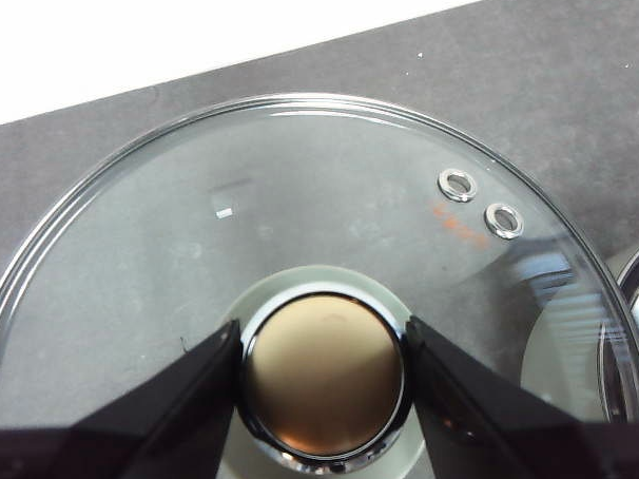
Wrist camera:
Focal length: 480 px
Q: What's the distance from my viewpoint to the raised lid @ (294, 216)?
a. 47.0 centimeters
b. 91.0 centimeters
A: a.
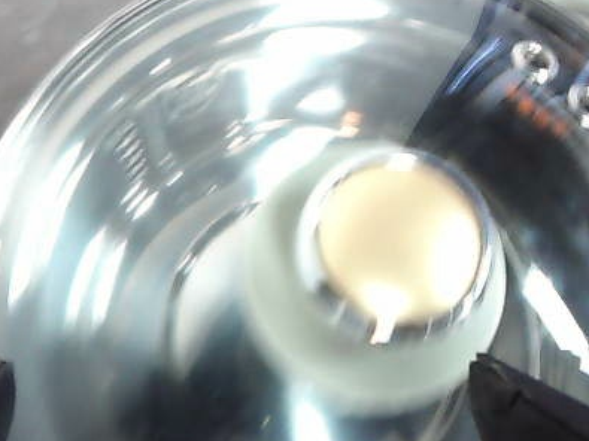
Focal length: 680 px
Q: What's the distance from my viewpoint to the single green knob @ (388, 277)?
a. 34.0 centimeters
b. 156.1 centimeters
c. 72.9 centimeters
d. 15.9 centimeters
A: d.
